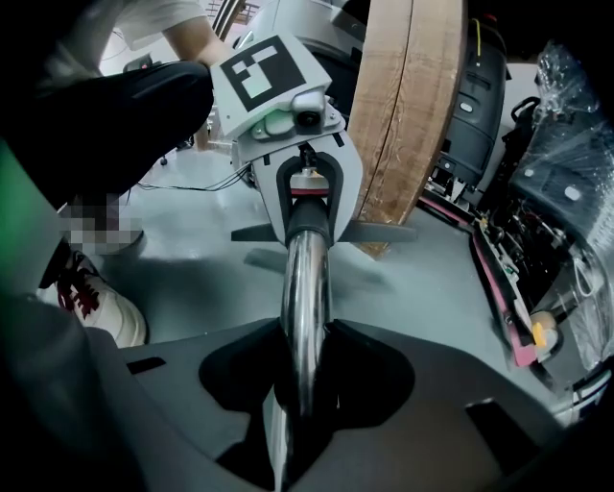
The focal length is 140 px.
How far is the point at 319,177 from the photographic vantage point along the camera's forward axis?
1.424ft

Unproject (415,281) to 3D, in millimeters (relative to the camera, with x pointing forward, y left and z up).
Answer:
(282, -244, -76)

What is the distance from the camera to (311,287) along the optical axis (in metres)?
0.096

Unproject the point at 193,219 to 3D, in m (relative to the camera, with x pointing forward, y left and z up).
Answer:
(0.337, 0.322, 0.079)

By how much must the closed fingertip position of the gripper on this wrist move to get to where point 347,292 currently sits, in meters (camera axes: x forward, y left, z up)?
(0.140, -0.076, -0.026)

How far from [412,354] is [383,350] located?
0.013m

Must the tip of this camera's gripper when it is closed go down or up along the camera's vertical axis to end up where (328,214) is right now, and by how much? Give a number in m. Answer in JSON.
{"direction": "up", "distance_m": 0.087}

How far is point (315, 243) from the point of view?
0.113 meters

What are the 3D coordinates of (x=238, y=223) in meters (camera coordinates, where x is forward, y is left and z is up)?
(0.345, 0.180, 0.062)

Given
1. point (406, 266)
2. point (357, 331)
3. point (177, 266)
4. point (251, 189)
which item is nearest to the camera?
point (357, 331)

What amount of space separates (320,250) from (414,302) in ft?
0.868

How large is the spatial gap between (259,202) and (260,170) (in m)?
0.329

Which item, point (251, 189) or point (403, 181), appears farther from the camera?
point (251, 189)

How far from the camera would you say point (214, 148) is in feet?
4.066

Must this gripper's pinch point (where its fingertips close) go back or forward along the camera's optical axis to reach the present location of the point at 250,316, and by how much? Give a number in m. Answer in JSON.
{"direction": "forward", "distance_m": 0.087}

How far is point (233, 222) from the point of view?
345mm

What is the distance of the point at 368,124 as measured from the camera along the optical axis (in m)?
0.194

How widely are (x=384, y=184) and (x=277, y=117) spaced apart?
0.207m

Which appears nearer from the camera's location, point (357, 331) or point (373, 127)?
point (357, 331)

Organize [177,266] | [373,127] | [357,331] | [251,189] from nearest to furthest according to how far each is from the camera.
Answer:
[357,331], [373,127], [177,266], [251,189]

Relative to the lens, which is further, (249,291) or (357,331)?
(249,291)

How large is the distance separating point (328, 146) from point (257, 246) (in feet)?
0.772

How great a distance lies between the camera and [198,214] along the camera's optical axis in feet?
1.161

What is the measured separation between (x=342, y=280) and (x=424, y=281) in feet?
0.700

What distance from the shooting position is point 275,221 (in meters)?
0.146

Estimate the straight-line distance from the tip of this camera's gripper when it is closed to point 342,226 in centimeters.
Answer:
9.5

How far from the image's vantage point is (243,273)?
24.4 centimetres
